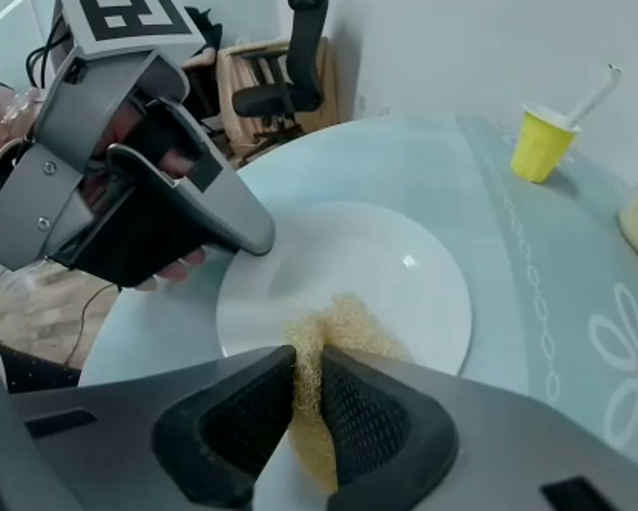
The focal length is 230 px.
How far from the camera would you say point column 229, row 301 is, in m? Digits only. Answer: 0.136
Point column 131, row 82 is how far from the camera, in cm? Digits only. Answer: 6.5
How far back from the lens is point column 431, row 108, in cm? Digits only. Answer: 83.8
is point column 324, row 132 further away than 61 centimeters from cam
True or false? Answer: false
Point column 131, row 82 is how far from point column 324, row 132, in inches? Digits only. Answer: 10.3
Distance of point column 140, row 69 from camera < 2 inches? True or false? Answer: false
